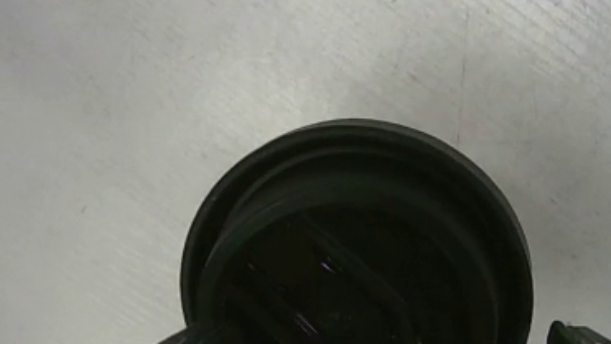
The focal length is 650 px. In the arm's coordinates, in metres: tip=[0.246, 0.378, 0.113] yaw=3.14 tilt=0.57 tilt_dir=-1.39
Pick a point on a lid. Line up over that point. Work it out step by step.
Lid: pixel (358, 306)
Where the gripper would land: (379, 299)
Offset right in the image ≈ -0.005 m
Offset up in the image ≈ -0.002 m
Image right, in the arm's axes = (cos(yaw), sin(yaw)) = (cos(3.14), sin(3.14)) = (-1.000, 0.002)
Image up, in the arm's axes = (-sin(yaw), cos(yaw)) = (-0.002, -1.000)
Move = offset right × image right + offset up × image up = -0.005 × (-1.000, 0.002) + (-0.002) × (-0.002, -1.000) = (0.005, 0.002) m
New position = tip + move = (0.246, 0.378) + (0.005, 0.002) = (0.251, 0.380) m
Length of the move = √(0.005² + 0.002²) = 0.005 m
Lined up to begin with (within 0.02 m)? 0.005 < 0.02, so yes
